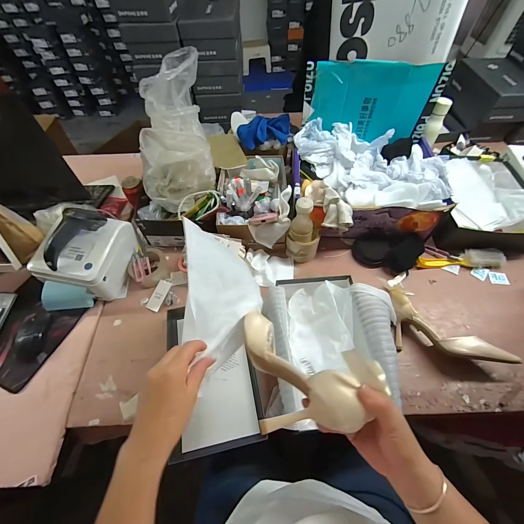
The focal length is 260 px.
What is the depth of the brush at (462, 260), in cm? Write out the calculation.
Opposite edges: (418, 258), (506, 258)
Real size across the view ≈ 23.9 cm
Size in pixels = 506 − 418 = 88 px
Depth = focal length × real size ÷ size in pixels = 260 × 23.9 ÷ 88 = 70.6 cm
